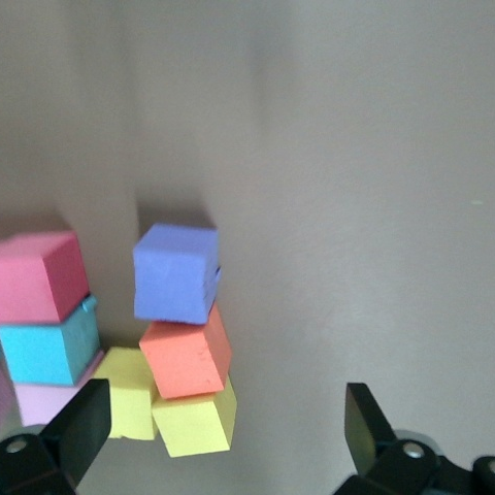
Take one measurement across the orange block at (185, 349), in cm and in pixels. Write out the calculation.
True span ≈ 6.6 cm
Edge pixels: (178, 323), (199, 395)
Span in the image = sqrt((199 - 178)^2 + (395 - 323)^2) = 75 px
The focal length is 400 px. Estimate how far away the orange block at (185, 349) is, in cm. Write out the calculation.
Distance from the camera = focal length * true span / span in the image = 400 * 6.6 / 75 = 35.2 cm
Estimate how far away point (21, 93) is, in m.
0.328
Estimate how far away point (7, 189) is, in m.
0.360
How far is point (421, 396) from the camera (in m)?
0.411
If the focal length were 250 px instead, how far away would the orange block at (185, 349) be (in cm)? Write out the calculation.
Distance from the camera = focal length * true span / span in the image = 250 * 6.6 / 75 = 22.0 cm
